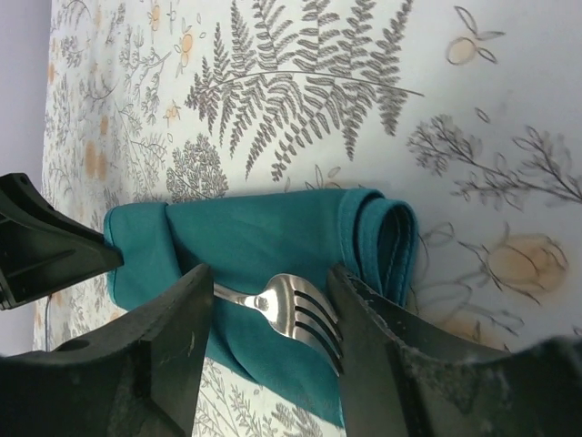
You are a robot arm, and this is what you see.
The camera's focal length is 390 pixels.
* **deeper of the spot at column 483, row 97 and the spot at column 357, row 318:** The spot at column 483, row 97.
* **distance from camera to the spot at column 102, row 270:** 11 inches.
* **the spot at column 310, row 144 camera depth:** 7 inches.
